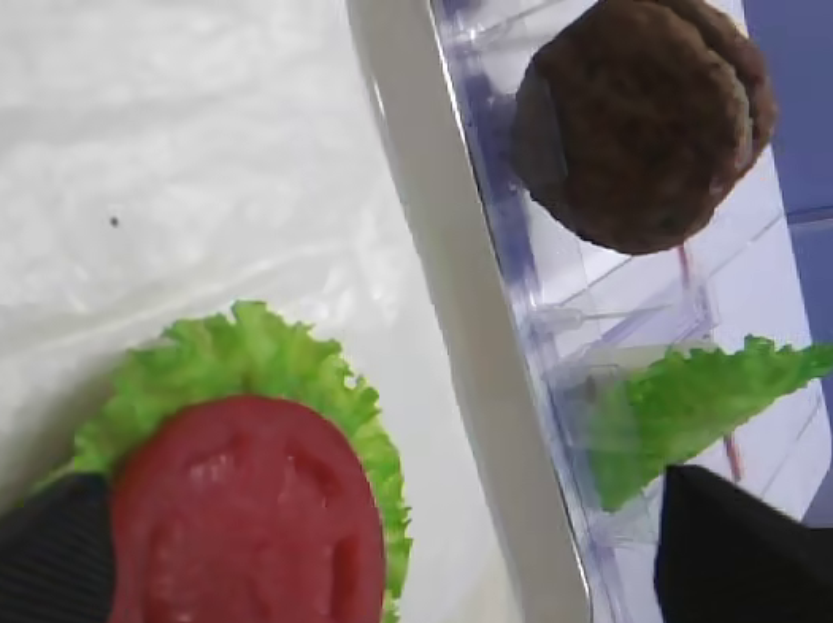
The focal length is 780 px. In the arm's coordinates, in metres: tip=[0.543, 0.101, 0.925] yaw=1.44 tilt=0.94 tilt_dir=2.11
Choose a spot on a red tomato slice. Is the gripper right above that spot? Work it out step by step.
Red tomato slice: pixel (243, 571)
Going straight down, the gripper lands at: (158, 511)
Offset right in the picture ≈ 0.023 m
Offset up in the picture ≈ -0.015 m
Picture right, in the arm's axes = (cos(yaw), sin(yaw)) = (cos(1.44), sin(1.44)) = (0.130, 0.991)
Picture up, in the arm's axes = (-sin(yaw), cos(yaw)) = (-0.991, 0.130)
Move = offset right × picture right + offset up × picture up = 0.023 × (0.130, 0.991) + (-0.015) × (-0.991, 0.130) = (0.018, 0.021) m
New position = tip + move = (0.543, 0.101) + (0.018, 0.021) = (0.561, 0.122) m
Distance to move = √(0.018² + 0.021²) = 0.028 m
Lined up (within 0.02 m)? 0.028 ≥ 0.02, so no
